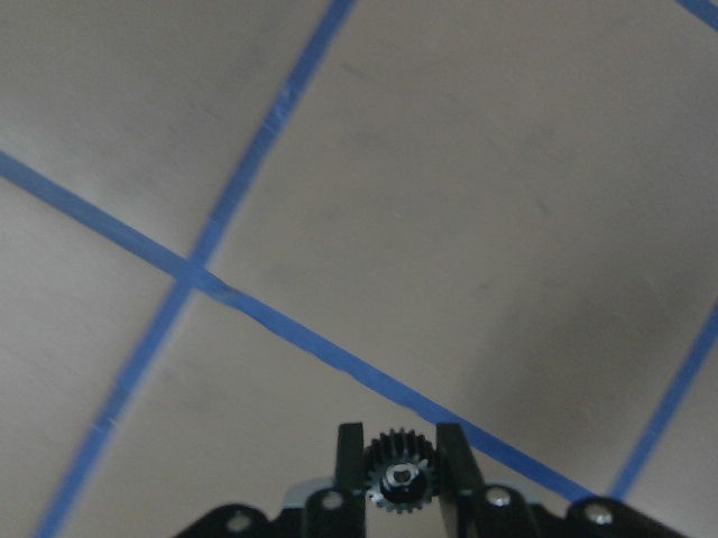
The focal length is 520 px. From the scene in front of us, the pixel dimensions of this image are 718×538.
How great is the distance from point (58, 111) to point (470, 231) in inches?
7.84

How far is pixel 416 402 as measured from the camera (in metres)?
0.258

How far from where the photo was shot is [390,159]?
249mm

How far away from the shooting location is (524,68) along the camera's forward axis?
0.251 m

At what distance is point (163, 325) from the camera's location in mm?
247

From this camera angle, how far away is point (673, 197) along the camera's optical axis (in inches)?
10.25

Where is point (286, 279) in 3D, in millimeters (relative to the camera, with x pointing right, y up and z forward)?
(-36, -5, 250)

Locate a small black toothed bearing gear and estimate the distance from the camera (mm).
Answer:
(399, 473), 137 mm

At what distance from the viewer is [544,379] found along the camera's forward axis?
26.2 cm

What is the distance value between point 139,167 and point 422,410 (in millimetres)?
178

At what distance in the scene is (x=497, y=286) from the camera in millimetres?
257

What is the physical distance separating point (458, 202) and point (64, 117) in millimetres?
187

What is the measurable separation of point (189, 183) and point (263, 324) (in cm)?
7.5

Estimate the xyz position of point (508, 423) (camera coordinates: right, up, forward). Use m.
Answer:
(0.074, -0.078, 0.262)

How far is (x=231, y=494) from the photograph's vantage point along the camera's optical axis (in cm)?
25.5
